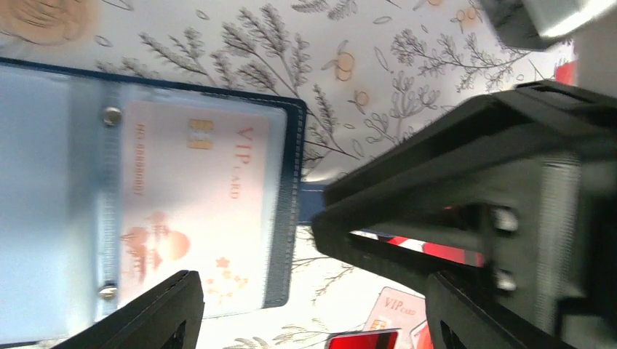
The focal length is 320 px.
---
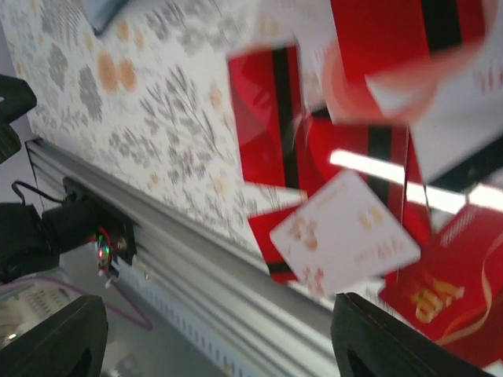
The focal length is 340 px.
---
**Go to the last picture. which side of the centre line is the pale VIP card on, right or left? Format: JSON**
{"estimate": "right"}

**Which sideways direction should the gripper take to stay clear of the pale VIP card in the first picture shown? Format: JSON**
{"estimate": "right"}

